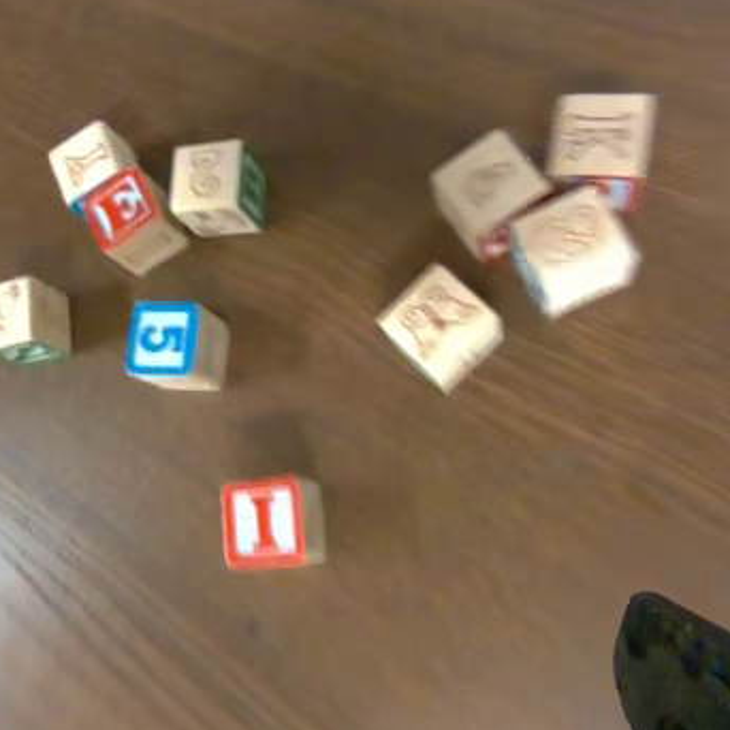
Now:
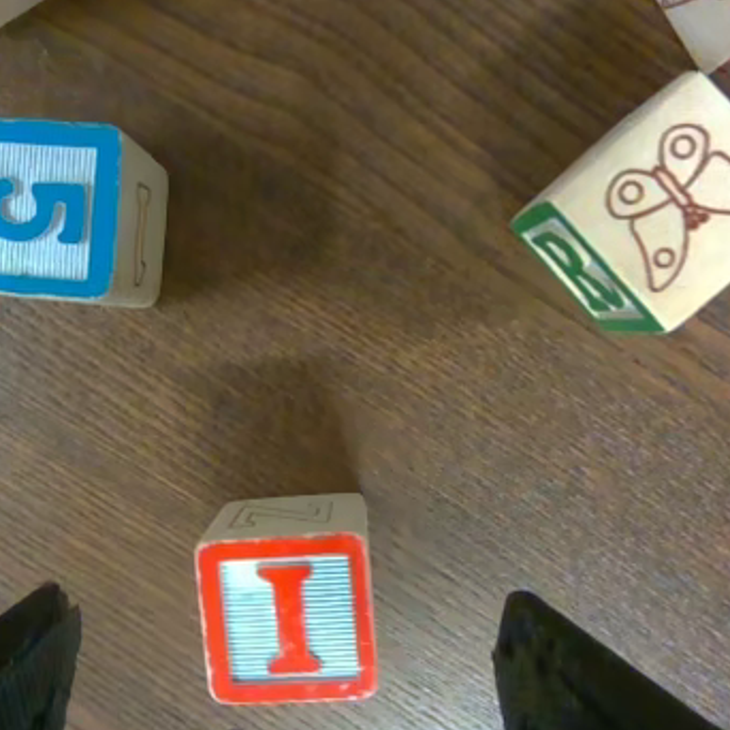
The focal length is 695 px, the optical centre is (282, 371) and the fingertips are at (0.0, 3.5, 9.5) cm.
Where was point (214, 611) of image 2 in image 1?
[230, 520]
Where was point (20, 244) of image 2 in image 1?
[155, 353]
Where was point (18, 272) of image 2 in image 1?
[154, 366]
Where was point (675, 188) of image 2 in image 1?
[432, 314]
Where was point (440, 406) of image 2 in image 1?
[358, 433]
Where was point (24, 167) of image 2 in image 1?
[158, 321]
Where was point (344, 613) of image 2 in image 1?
[289, 520]
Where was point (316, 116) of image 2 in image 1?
[300, 295]
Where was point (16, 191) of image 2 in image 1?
[154, 331]
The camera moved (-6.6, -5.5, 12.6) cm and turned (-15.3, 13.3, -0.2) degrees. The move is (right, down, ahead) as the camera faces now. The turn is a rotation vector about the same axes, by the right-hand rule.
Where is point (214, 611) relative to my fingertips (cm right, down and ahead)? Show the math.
In image 1: (230, 520)
Lens distortion: small
With the camera's turn undone = (230, 520) rotated by (15.3, -13.3, 0.2) degrees = (64, 333)
Parallax in y = 333 - 611 = -278 px
Pixels from centre = 333 - 371 = -38 px
Depth = (focal length × move down - pixels from centre × move ahead) / parallax = (695 × (-5.5) - (-38) × 12.6) / (-278) = (-3822.5 - (-478.8)) / (-278) = -3343.7 / (-278) = 12.0 cm
Right of the camera = (x - centre x) × depth / focal length = (214 - 282) × 12.0 / 695 = -1.2 cm
Down from the camera = (y - centre y) × depth / focal length = (611 - 371) × 12.0 / 695 = 4.1 cm
From the fingertips = (right, down, depth) - fingertips = (-1.2, 4.1, 12.0) - (0.0, 3.5, 9.5) = (-1.2, 0.6, 2.5) cm
Between the fingers? no
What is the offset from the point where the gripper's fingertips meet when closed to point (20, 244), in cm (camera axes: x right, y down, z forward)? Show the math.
In image 1: (155, 353)
Lens distortion: small
With the camera's turn undone = (155, 353) rotated by (15.3, -13.3, 0.2) degrees = (-33, 151)
Parallax in y = 151 - 244 = -93 px
Pixels from centre = 151 - 371 = -220 px
Depth = (focal length × move down - pixels from centre × move ahead) / parallax = (695 × (-5.5) - (-220) × 12.6) / (-93) = (-3822.5 - (-2772)) / (-93) = -1050.5 / (-93) = 11.3 cm
Right of the camera = (x - centre x) × depth / focal length = (20 - 282) × 11.3 / 695 = -4.3 cm
Down from the camera = (y - centre y) × depth / focal length = (244 - 371) × 11.3 / 695 = -2.1 cm
From the fingertips = (right, down, depth) - fingertips = (-4.3, -2.1, 11.3) - (0.0, 3.5, 9.5) = (-4.3, -5.6, 1.8) cm
Between the fingers? no
